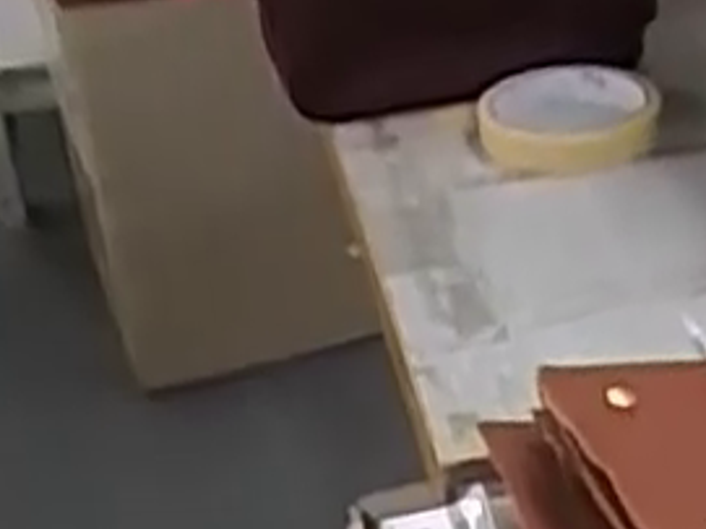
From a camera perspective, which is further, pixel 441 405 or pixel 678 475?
pixel 441 405

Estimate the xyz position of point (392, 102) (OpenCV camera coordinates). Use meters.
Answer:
(0.020, -0.081, 0.887)

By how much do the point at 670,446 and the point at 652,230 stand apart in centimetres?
21.1

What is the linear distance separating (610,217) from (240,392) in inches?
42.43

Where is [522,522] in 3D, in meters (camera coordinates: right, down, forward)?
(0.059, 0.091, 0.612)

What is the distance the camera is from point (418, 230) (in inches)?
30.94

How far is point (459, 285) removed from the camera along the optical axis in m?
0.75

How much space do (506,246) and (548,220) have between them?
0.094ft

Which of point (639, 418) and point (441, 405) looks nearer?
point (639, 418)

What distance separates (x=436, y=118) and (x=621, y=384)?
0.32 metres

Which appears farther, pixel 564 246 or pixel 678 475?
pixel 564 246

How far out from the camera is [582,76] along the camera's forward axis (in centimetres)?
86.3

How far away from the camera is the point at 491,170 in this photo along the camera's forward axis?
0.82m

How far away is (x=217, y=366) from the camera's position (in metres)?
1.89

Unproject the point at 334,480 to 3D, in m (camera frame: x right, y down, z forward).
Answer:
(-0.017, 0.201, 1.642)

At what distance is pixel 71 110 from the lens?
1779 mm

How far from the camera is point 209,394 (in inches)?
72.33

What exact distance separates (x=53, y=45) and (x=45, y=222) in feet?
1.48

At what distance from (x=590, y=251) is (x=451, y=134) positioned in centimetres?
14.4

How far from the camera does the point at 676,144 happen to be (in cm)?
81.5

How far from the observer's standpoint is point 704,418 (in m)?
0.56
